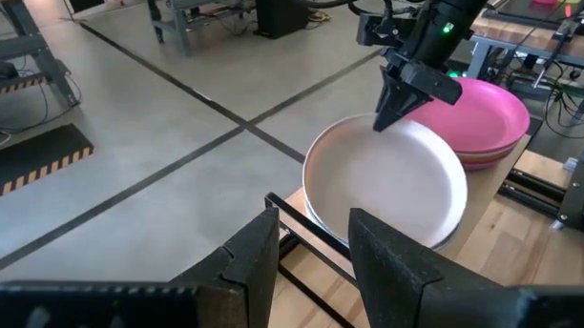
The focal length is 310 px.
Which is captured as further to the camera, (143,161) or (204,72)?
(204,72)

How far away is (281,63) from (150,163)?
70.50 inches

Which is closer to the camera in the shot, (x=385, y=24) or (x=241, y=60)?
(x=385, y=24)

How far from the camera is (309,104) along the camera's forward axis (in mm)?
2611

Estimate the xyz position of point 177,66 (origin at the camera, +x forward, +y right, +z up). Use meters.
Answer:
(3.176, -1.174, 1.007)

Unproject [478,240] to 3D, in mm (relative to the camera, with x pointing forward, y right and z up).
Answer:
(528, 322, -132)

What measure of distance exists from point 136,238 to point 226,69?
2.065 m

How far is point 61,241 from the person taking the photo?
1.571 meters

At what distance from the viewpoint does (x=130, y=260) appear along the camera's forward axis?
148.4 cm

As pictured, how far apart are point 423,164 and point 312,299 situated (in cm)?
24.9

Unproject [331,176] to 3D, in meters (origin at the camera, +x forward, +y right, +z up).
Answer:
(0.403, 0.051, -0.017)

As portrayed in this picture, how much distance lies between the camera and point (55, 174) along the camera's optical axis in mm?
1962

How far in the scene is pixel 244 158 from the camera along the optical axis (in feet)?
6.787

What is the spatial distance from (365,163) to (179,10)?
3399 mm

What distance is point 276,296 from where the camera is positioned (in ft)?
1.495

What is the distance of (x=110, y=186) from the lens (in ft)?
6.142

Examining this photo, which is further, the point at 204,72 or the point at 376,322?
the point at 204,72

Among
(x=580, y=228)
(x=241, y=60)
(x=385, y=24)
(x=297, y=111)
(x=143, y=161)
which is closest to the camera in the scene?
(x=385, y=24)

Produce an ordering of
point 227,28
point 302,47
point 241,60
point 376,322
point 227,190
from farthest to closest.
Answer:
point 227,28 → point 302,47 → point 241,60 → point 227,190 → point 376,322

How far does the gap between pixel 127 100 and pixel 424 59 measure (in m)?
2.835

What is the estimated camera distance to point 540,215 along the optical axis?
56.6 cm

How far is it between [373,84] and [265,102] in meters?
1.041

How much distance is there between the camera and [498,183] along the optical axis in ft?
1.391
